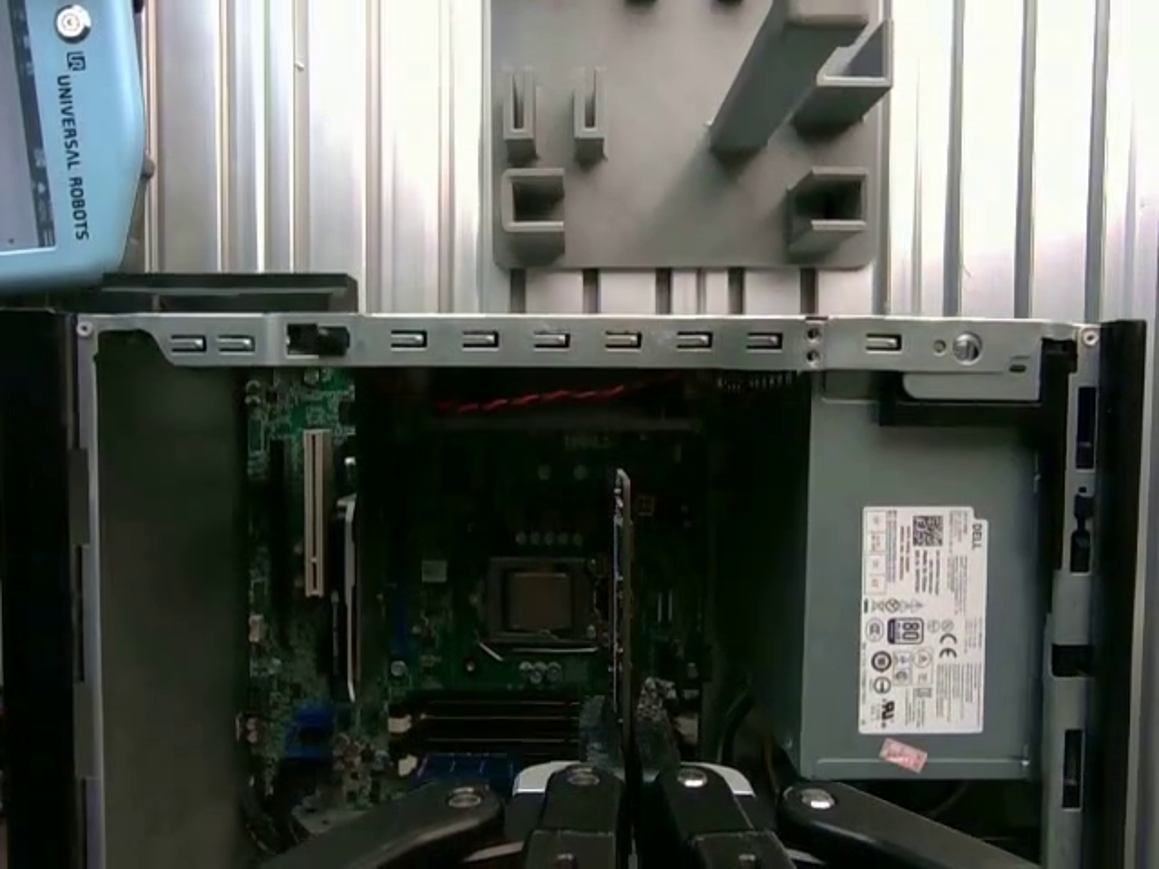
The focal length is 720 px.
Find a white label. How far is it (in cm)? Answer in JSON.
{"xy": [924, 614], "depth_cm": 24.1}
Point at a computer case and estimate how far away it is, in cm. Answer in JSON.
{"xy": [542, 337], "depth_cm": 22.1}
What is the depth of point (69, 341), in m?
0.223
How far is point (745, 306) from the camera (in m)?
0.388
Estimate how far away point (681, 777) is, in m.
0.113
